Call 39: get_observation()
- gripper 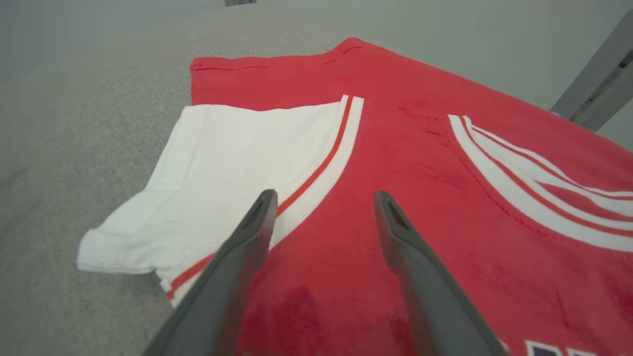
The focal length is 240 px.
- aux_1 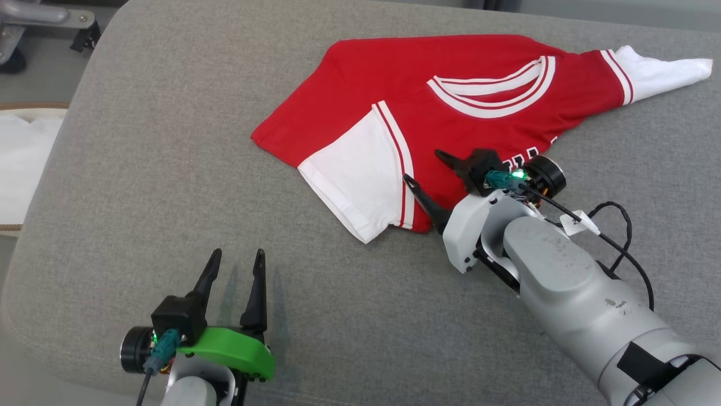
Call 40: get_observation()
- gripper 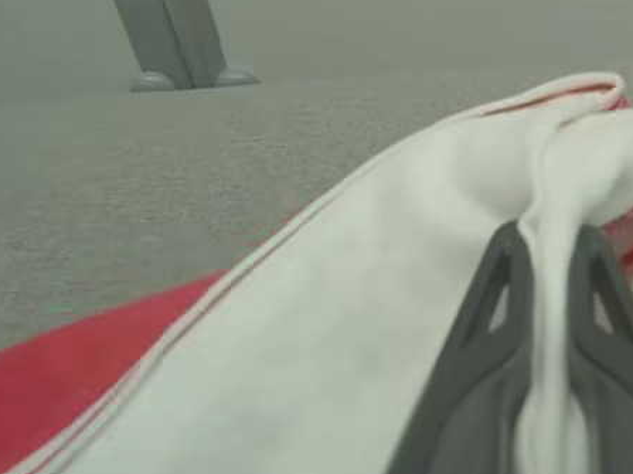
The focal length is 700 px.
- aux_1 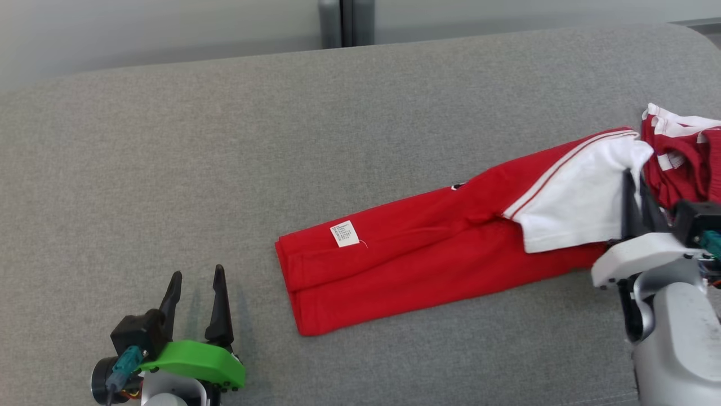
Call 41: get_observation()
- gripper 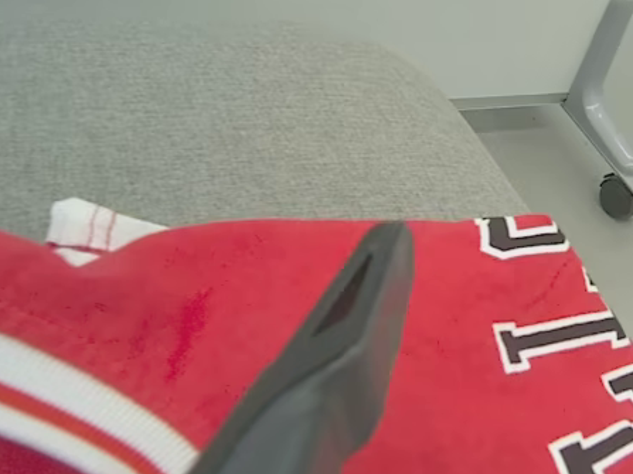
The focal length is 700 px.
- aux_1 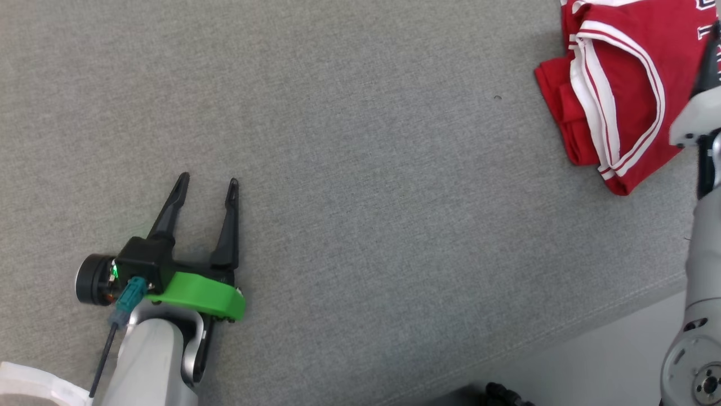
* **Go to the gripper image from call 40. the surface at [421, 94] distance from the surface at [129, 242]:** 156mm
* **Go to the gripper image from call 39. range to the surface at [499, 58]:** 426mm
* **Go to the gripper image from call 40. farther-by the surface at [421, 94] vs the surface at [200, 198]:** 54mm
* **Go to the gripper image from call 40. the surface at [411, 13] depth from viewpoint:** 635mm
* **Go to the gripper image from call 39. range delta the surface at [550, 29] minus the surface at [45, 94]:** 94mm
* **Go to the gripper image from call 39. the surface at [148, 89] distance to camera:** 263mm
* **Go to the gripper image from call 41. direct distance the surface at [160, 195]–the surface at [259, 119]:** 67mm
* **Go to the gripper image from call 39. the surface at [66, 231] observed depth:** 156mm
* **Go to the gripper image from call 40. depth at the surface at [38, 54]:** 713mm
